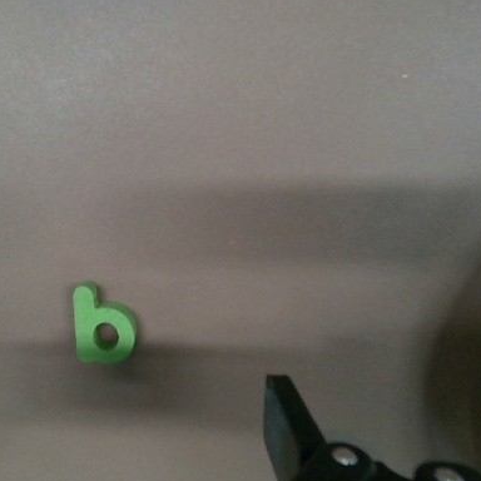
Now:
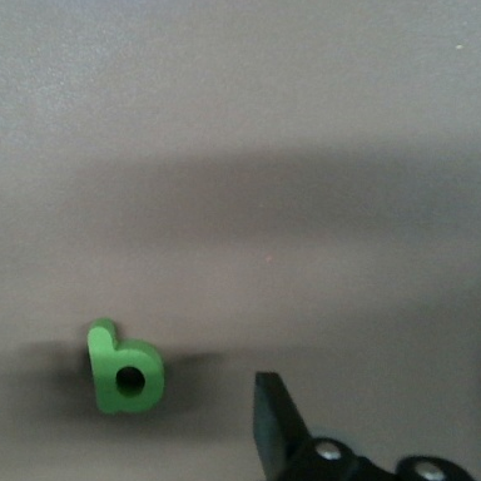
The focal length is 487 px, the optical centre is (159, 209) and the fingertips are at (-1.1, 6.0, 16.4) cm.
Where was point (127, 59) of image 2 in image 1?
[127, 63]
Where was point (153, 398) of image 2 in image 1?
[124, 353]
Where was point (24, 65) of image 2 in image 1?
[40, 61]
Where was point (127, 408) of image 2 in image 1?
[101, 359]
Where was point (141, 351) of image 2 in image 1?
[118, 311]
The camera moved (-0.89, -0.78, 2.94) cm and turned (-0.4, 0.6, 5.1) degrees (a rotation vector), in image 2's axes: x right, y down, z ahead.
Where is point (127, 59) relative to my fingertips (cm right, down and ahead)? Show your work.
Match in image 1: (127, 63)
Lens distortion: small
Without the rotation = (127, 63) rotated by (0.4, -0.6, -5.1) degrees = (109, 63)
Parallax in x = 109 - 127 = -18 px
Pixels from centre = 109 - 159 = -50 px
Depth = (focal length · move right - pixels from centre · move ahead) / parallax = (487 · (-0.89) - (-50) · 2.94) / (-18) = (-433.43 - (-147)) / (-18) = -286.43 / (-18) = 15.9 cm
Right of the camera = (x - centre x) · depth / focal length = (127 - 159) · 15.9 / 487 = -1.0 cm
Down from the camera = (y - centre y) · depth / focal length = (59 - 209) · 15.9 / 487 = -4.9 cm
Offset = (right, down, depth) - fingertips = (-1.0, -4.9, 15.9) - (-1.1, 6.0, 16.4) = (0.1, -10.9, -0.5) cm
Would the fingertips close on that exact spot? no
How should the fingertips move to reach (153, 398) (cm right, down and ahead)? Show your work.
Match in image 1: (124, 353)
Lens distortion: small
Without the rotation = (124, 353) rotated by (0.4, -0.6, -5.1) degrees = (132, 352)
Parallax in y = 352 - 398 = -46 px
Pixels from centre = 352 - 209 = 143 px
Depth = (focal length · move down - pixels from centre · move ahead) / parallax = (487 · (-0.78) - 143 · 2.94) / (-46) = (-379.86 - 420.42) / (-46) = -800.28 / (-46) = 17.4 cm
Right of the camera = (x - centre x) · depth / focal length = (153 - 159) · 17.4 / 487 = -0.2 cm
Down from the camera = (y - centre y) · depth / focal length = (398 - 209) · 17.4 / 487 = 6.8 cm
Offset = (right, down, depth) - fingertips = (-0.2, 6.8, 17.4) - (-1.1, 6.0, 16.4) = (0.9, 0.8, 1.0) cm
Would the fingertips close on that exact spot? maybe
